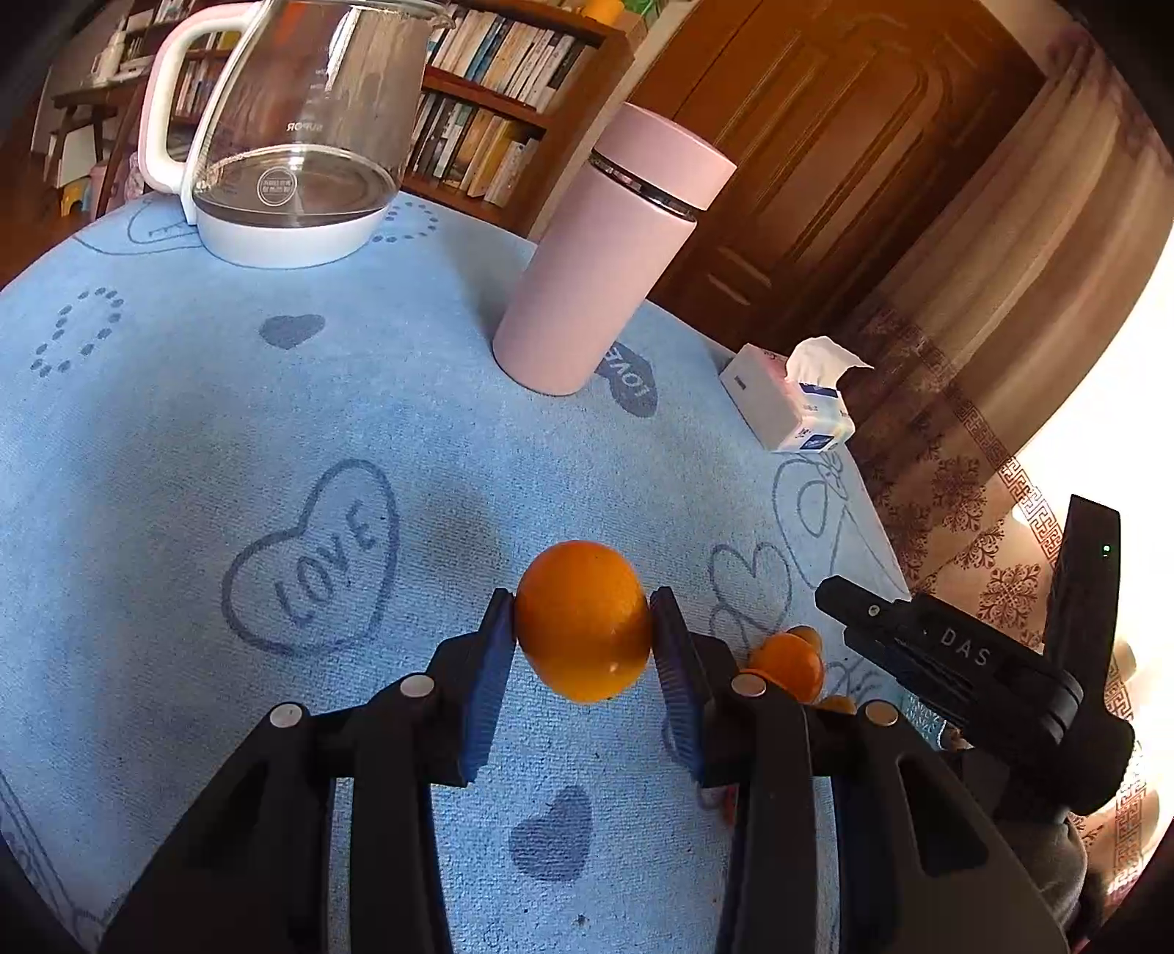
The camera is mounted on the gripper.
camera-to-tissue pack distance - 13.3in.
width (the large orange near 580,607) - 1.3in.
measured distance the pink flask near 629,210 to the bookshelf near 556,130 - 35.4in.
